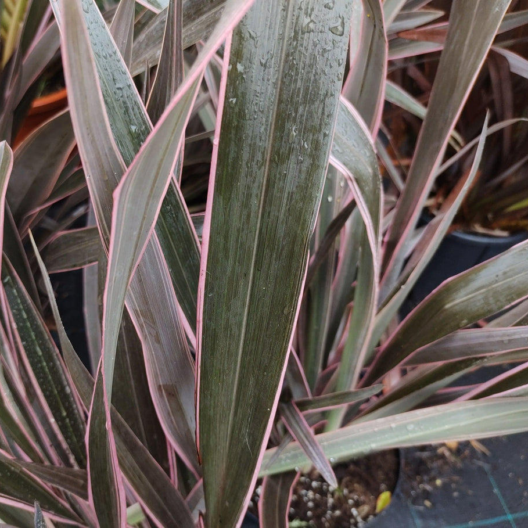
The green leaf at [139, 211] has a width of 3.4 centimetres.
